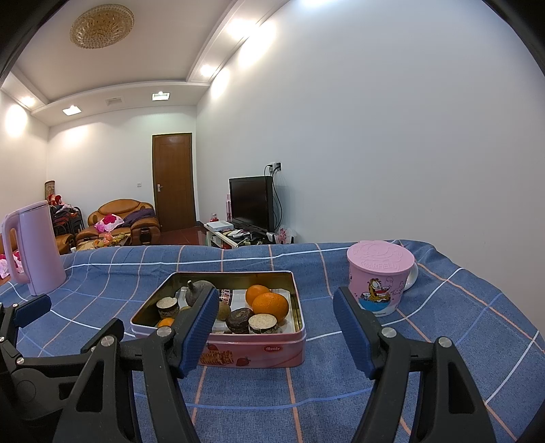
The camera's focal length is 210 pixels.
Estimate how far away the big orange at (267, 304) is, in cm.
26.8
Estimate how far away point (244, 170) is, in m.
2.23
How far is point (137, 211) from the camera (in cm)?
309.9
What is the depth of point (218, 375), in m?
0.18
